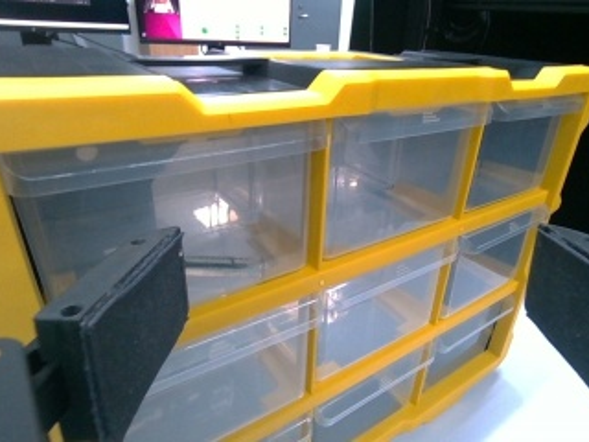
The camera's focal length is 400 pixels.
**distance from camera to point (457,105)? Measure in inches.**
roughly 8.5 inches

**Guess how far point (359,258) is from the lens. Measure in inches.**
roughly 9.0 inches

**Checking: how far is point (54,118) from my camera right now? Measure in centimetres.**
roughly 11.4 centimetres

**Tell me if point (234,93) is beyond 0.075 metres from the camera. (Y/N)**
Y

